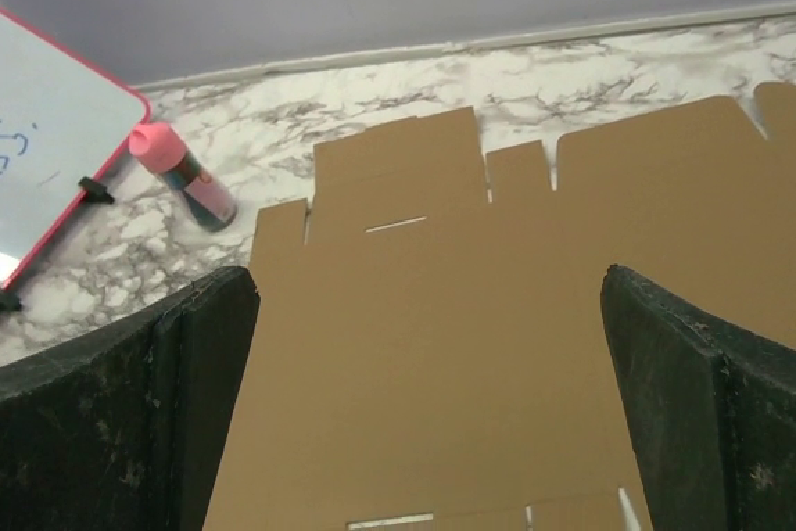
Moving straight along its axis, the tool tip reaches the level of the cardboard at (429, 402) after 8.9 cm.
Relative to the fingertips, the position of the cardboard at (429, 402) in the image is lower.
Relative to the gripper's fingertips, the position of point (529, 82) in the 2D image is higher.
